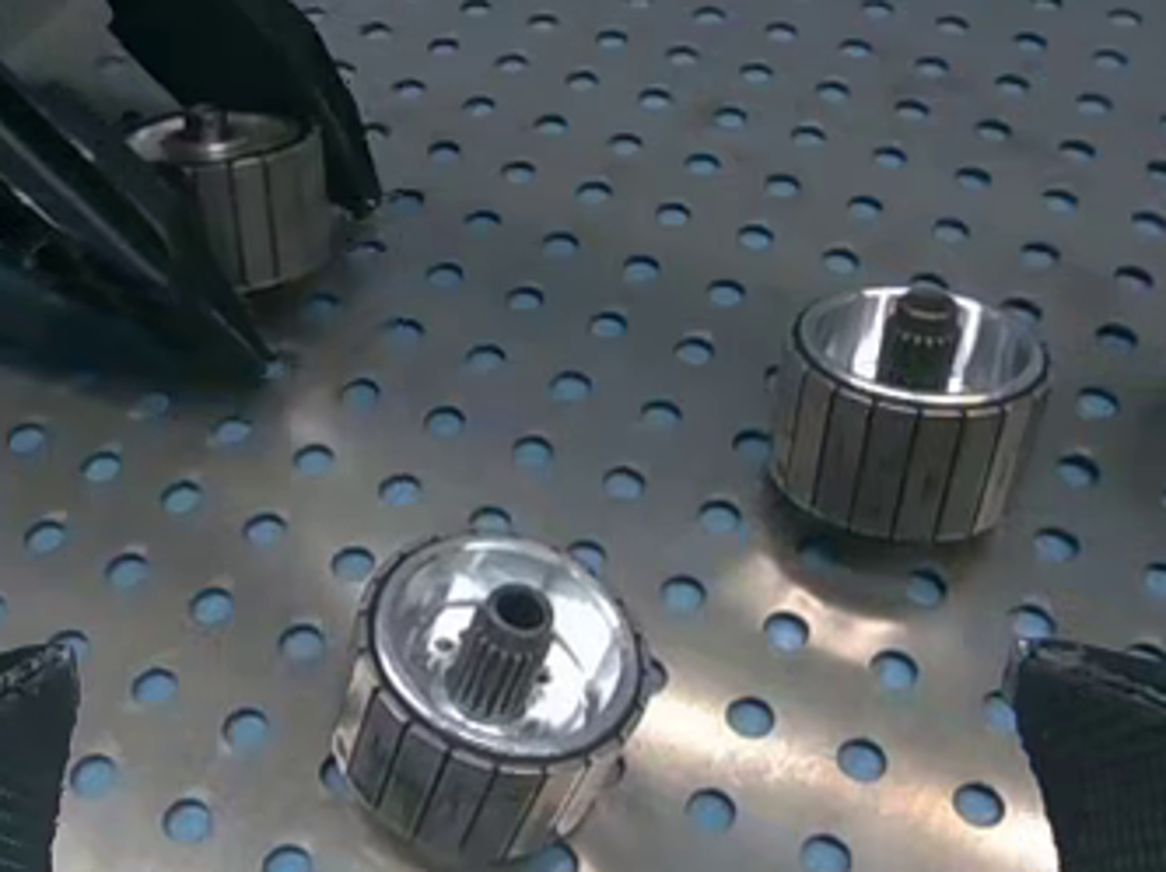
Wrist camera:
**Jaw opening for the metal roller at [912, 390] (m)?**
0.036

